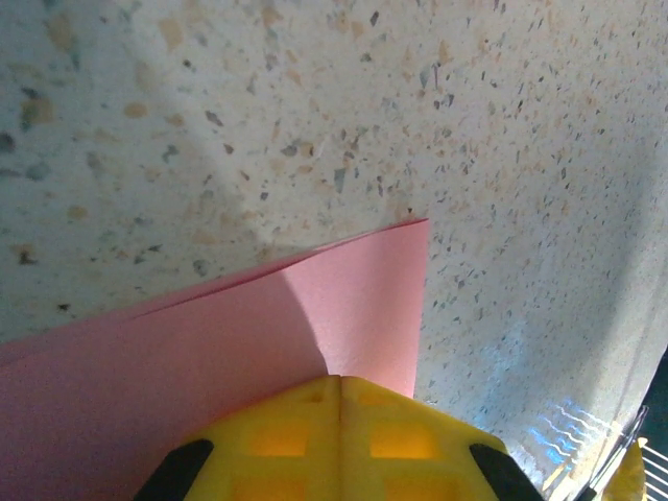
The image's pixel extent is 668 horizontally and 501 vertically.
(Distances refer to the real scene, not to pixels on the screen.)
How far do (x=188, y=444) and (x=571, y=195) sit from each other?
0.148 meters

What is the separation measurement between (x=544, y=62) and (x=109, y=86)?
0.348 feet

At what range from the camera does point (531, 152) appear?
0.388 feet

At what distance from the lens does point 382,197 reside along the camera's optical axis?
0.274ft

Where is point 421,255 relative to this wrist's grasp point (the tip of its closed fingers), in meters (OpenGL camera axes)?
(0.020, 0.033, -0.006)

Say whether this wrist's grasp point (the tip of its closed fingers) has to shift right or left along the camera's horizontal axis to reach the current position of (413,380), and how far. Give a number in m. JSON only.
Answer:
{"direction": "right", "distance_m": 0.022}

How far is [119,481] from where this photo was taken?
0.064m

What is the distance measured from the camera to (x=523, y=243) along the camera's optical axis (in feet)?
0.442

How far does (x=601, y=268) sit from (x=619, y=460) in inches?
19.71

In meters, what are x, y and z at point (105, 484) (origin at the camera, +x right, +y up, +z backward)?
(-0.035, -0.037, -0.062)

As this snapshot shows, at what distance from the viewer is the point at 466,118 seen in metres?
0.093

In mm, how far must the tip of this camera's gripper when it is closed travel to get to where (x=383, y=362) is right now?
16

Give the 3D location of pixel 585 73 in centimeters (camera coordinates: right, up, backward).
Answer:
(7.7, 5.4, -12.4)

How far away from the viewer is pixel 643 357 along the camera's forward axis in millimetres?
414

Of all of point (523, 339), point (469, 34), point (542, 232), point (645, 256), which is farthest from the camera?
point (645, 256)

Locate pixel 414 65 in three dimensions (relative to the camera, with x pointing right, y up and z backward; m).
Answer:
(0.015, 0.035, -0.077)

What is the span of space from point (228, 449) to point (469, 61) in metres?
0.088

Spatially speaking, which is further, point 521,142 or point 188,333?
point 521,142

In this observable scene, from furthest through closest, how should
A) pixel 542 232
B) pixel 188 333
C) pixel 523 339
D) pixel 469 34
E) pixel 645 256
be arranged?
pixel 645 256
pixel 523 339
pixel 542 232
pixel 469 34
pixel 188 333

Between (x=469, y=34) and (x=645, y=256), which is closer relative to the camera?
(x=469, y=34)

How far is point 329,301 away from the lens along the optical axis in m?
0.082

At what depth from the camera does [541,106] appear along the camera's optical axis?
0.113 metres

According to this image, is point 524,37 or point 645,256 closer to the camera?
point 524,37

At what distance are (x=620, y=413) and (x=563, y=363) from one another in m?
0.314

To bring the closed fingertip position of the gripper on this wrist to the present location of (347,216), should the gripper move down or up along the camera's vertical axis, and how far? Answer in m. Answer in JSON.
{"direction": "up", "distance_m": 0.041}

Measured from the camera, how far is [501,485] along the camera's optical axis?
0.054 m

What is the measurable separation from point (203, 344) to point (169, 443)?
0.059 ft
